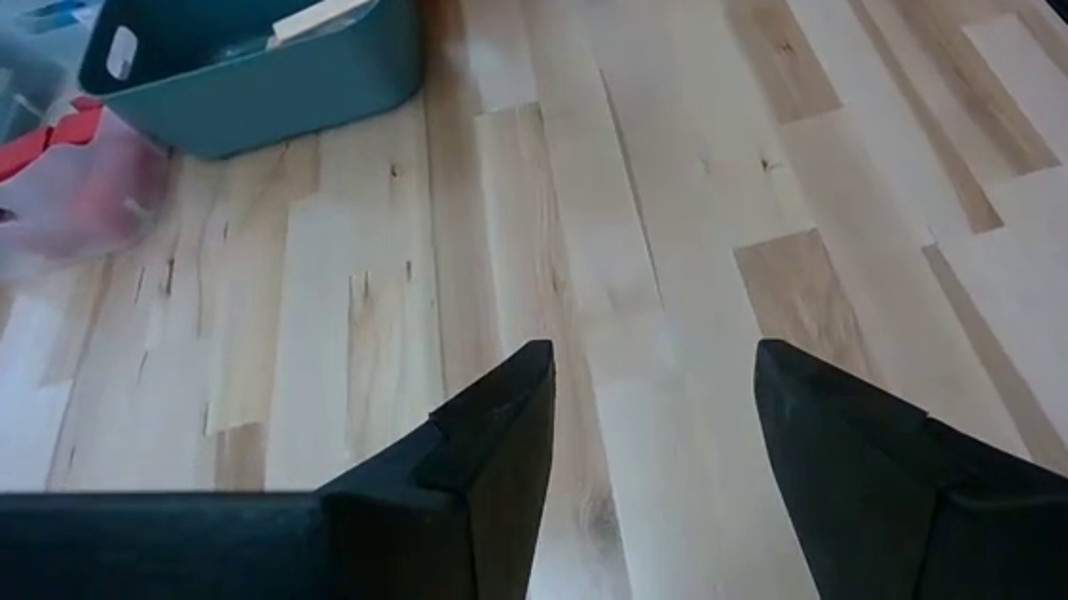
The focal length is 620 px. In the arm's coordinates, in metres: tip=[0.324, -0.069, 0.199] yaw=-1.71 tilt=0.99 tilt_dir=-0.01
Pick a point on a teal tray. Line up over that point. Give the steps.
Teal tray: at (219, 95)
Where the gripper would land: (710, 566)
Offset right in the picture ≈ -0.268 m
Offset up in the picture ≈ 0.255 m
Picture right, in the arm's axes = (cos(yaw), sin(yaw)) = (cos(-1.71), sin(-1.71)) = (-0.139, -0.990)
Picture up, in the arm's axes = (-sin(yaw), cos(yaw)) = (0.990, -0.139)
Move = offset right * picture right + offset up * picture up = -0.268 * (-0.139, -0.990) + 0.255 * (0.990, -0.139) = (0.290, 0.230) m
Target = tip + move = (0.324, -0.069) + (0.290, 0.230) = (0.614, 0.161) m
Distance to move = sqrt(0.290^2 + 0.230^2) = 0.370 m
Lined up before moving (within 0.02 m)? 0.370 >= 0.02, so no
